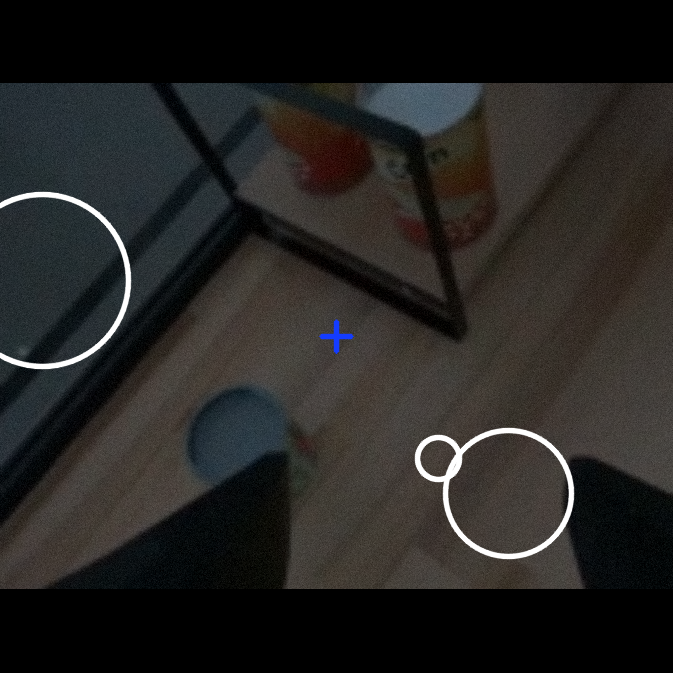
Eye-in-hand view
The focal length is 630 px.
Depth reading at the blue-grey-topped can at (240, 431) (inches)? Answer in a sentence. The blue-grey-topped can at (240, 431) is at a depth of 15 inches.
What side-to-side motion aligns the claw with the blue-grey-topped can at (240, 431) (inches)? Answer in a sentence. The arm's lateral step to align the jaws with the blue-grey-topped can at (240, 431) is 4 inches left.
